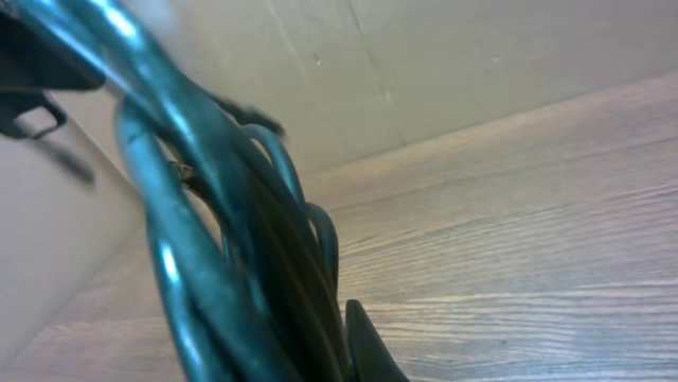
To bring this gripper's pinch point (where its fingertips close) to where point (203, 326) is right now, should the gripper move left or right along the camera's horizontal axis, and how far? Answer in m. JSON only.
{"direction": "left", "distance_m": 0.024}

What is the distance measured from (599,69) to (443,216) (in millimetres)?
358

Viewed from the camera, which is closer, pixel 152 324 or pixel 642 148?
pixel 642 148

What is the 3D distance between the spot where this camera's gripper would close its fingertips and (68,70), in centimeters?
15.7

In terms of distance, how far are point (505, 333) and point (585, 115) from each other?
15.40 inches

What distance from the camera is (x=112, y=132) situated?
0.915 meters

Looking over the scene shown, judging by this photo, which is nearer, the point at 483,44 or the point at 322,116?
the point at 483,44

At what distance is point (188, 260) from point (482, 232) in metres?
0.434

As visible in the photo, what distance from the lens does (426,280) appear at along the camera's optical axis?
1.381ft

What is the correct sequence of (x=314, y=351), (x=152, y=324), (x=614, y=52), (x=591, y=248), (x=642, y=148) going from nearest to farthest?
(x=314, y=351)
(x=591, y=248)
(x=642, y=148)
(x=614, y=52)
(x=152, y=324)

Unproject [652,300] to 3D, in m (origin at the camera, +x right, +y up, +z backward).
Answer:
(0.275, -0.097, -0.296)

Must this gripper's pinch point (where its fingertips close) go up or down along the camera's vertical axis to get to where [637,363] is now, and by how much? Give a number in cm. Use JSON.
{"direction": "down", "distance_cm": 10.2}

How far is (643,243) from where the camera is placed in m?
0.338

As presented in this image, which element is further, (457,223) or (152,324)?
(152,324)

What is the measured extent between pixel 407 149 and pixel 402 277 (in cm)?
32.3

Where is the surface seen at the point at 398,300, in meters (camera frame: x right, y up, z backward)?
(0.076, -0.135, -0.416)

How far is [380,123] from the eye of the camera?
0.698 meters

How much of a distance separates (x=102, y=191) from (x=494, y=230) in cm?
105.0

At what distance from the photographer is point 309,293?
0.080 meters

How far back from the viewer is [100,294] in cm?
81.6

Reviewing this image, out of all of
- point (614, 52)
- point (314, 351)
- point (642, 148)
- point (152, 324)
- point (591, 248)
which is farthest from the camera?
point (152, 324)

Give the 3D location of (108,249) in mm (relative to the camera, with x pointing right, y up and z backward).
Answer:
(-660, -176, -989)

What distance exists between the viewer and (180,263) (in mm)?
65

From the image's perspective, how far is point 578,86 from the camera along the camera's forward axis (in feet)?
1.862

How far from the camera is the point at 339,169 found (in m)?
0.761

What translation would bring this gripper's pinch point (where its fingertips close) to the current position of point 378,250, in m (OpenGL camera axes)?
(0.062, -0.055, -0.405)

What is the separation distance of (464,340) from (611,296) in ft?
0.455
